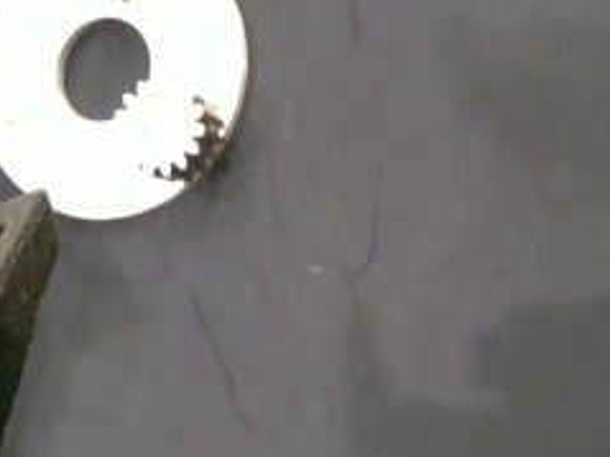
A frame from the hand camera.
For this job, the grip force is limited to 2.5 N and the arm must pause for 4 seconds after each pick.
Input: quick check: the spot at (95, 37) or the spot at (598, 172) closer to cam?
Output: From the camera's viewpoint, the closer of the spot at (95, 37) and the spot at (598, 172) is the spot at (598, 172).
Input: Distance from the disc near (208, 49) to the spot at (95, 37) in inches?
Output: The spot at (95, 37) and the disc near (208, 49) sit about 2.4 inches from each other.
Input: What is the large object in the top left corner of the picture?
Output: It is a flat, bright white disc with a round hole in it.
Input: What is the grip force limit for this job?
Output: The grip force limit is 2.5 N.
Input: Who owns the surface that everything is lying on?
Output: The photo can't tell.
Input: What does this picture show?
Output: A small toothed gear rests on a bright white ring-shaped disc on a dark grey surface, with part of a gripper at the left edge.
